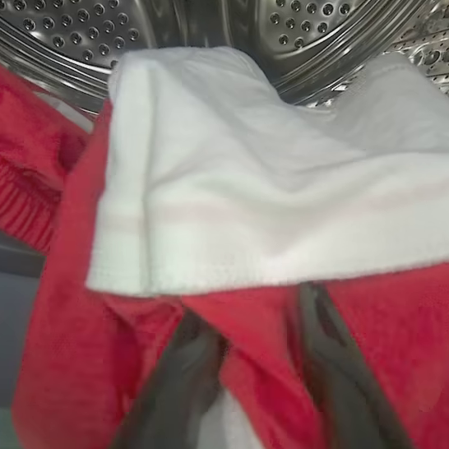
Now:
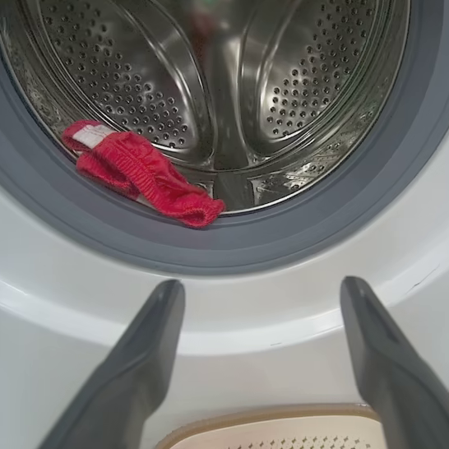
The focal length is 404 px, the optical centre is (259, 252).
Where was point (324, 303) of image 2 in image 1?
out of view
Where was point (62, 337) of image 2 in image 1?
out of view
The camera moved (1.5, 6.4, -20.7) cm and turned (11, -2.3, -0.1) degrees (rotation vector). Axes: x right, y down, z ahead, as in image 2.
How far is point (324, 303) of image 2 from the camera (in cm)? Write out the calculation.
In image 1: out of view, so can't triangulate
Estimated depth ≈ 34.4 cm
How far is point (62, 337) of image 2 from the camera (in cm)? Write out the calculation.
In image 1: out of view, so can't triangulate
Estimated depth ≈ 32.7 cm
